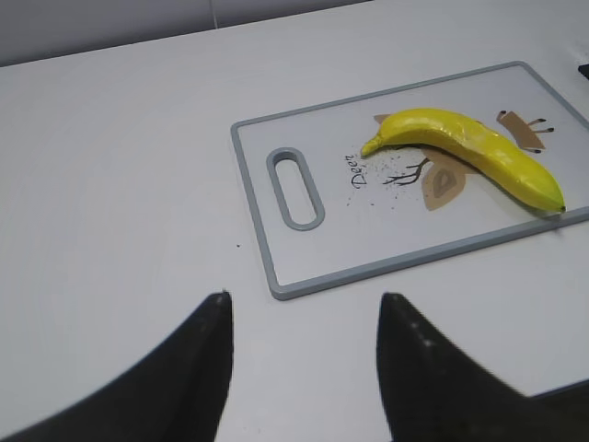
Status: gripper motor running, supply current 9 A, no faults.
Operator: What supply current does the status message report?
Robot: 9 A.
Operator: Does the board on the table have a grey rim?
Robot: Yes, the board has a grey rim.
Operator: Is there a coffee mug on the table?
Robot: No, there is no coffee mug on the table.
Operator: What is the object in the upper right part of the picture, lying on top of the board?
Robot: A yellow banana.
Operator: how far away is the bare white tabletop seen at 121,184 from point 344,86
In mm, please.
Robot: 277 millimeters
